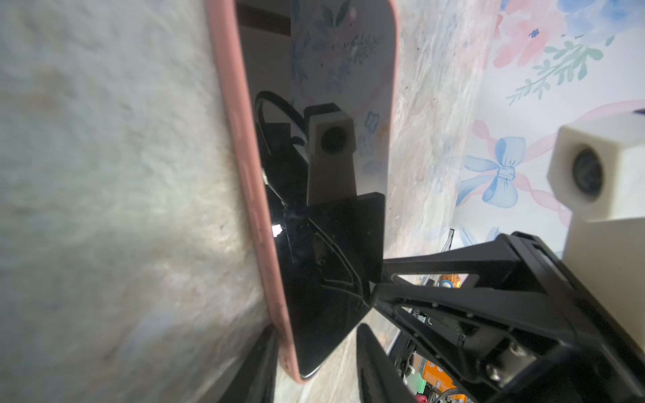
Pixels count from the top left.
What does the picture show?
A black gripper is next to a glossy, dark-screened phone with a pink edge on a mottled pale surface, with a floral and ribbon pattern in the background.

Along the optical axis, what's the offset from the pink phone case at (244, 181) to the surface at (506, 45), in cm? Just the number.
36.9

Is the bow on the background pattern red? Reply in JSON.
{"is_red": false, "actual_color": "blue"}

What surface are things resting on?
A pale, mottled surface with a marble-like look.

